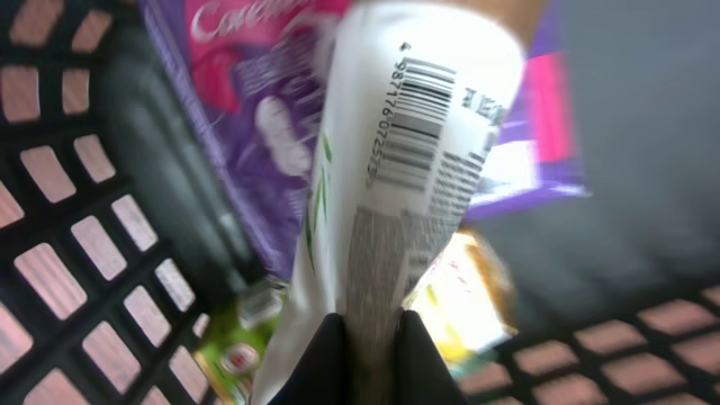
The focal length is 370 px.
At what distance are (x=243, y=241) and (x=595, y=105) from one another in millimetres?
193

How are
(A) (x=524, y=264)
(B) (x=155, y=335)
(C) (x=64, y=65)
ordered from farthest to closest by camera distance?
(A) (x=524, y=264) > (B) (x=155, y=335) > (C) (x=64, y=65)

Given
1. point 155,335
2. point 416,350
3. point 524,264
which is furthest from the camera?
point 524,264

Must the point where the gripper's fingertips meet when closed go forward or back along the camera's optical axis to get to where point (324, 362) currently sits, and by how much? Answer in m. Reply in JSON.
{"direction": "back", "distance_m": 0.029}

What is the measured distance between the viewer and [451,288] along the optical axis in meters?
0.151

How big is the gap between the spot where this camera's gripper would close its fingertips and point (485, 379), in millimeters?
143

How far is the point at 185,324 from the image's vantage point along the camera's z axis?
6.93 inches

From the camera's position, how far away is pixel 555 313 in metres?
0.215

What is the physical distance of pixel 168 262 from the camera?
17.8cm

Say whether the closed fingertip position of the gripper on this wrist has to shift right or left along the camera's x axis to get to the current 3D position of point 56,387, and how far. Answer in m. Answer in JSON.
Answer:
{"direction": "left", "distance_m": 0.097}

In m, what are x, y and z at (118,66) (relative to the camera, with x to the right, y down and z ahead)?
(-0.108, -0.061, 0.160)

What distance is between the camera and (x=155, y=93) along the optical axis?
0.172 m

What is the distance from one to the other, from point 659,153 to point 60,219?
27.3 centimetres

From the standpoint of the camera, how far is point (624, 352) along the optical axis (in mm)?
189

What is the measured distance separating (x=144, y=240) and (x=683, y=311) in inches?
11.02

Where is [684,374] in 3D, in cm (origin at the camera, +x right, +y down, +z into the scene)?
(15.3, 8.1, 17.2)

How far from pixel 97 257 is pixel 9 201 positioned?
3.4cm

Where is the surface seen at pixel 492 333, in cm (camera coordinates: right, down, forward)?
(5.6, 5.6, 15.6)

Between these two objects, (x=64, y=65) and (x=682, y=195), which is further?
(x=682, y=195)

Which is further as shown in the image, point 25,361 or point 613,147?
point 613,147

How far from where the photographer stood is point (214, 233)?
0.194 meters

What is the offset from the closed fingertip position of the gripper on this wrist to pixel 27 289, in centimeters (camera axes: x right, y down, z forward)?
(-10.6, -0.6, 2.1)

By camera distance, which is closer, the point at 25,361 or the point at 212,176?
the point at 25,361

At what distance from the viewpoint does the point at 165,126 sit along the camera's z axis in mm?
177

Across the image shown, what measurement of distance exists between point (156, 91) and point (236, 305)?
11.5 centimetres

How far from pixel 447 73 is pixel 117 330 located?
0.151m

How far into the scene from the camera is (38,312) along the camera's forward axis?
0.117 metres
